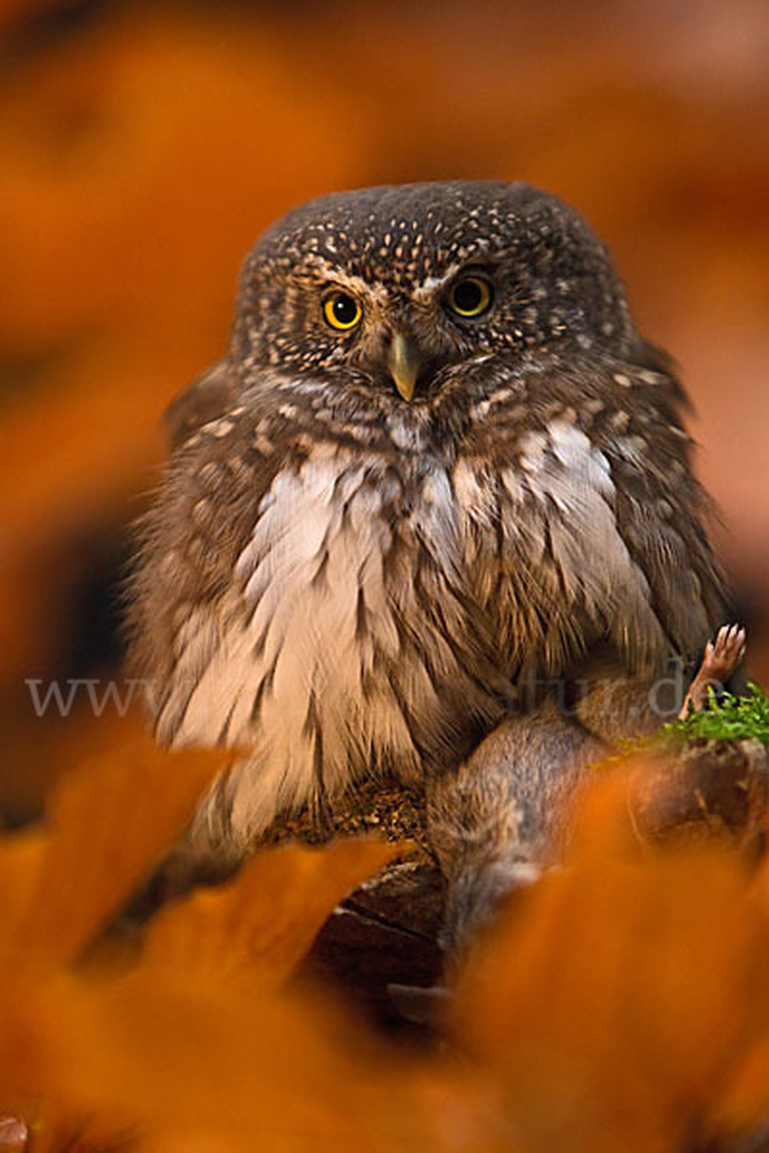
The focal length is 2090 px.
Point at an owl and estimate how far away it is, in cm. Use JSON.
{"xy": [423, 521], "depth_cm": 34.9}
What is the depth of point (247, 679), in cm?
35.0
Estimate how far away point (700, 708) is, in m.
0.27
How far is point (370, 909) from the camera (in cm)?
29.9
